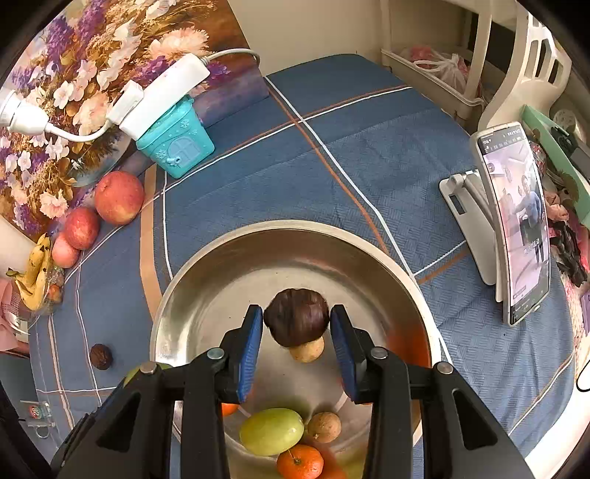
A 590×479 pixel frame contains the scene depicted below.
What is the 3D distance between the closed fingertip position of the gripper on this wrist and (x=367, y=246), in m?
0.07

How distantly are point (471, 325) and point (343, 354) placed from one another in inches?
5.44

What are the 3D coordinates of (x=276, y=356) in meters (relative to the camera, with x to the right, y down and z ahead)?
(-0.014, 0.083, 0.169)

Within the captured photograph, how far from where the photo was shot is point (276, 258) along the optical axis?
0.18 meters

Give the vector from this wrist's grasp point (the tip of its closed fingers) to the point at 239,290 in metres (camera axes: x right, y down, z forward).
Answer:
(-0.048, -0.004, 0.060)

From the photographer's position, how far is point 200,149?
0.24 metres

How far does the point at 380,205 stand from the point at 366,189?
0.82 inches

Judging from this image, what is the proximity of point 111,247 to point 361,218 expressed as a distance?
331 millimetres

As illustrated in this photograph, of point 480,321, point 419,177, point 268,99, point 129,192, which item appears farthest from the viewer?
point 268,99

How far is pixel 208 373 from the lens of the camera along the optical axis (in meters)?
0.06

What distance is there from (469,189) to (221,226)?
0.24 metres

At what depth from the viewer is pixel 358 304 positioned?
16.3 cm

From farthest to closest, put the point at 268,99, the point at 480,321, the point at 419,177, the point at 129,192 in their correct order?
the point at 268,99 → the point at 129,192 → the point at 419,177 → the point at 480,321

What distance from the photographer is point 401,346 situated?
14.2 cm

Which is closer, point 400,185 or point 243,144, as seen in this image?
point 400,185

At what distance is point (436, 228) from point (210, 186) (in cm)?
23.2

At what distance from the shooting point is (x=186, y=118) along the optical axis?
197 millimetres

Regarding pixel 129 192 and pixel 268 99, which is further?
pixel 268 99

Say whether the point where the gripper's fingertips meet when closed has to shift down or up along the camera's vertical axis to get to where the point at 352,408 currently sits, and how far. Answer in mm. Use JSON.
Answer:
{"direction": "down", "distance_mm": 84}

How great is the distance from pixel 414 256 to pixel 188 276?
0.615 ft

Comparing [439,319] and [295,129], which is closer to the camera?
[439,319]

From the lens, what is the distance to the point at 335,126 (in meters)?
0.23

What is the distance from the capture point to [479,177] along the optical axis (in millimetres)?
154

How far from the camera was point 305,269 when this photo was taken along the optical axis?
0.18m

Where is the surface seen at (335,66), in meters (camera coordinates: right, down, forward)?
(0.070, -0.310, 0.278)

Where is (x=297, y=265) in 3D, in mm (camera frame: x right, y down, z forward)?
(3, 10, 181)

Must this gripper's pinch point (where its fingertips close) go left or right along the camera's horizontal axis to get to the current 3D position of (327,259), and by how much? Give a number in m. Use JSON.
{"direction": "right", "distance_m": 0.024}
